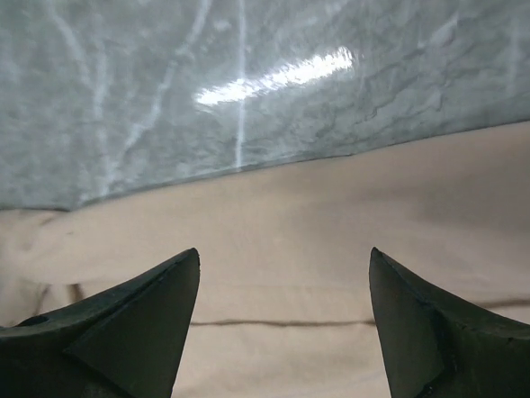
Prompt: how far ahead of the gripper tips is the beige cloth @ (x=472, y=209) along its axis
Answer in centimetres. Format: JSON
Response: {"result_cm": 2.7}

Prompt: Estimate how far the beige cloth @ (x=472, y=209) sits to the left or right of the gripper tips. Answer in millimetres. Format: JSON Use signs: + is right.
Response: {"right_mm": 89}

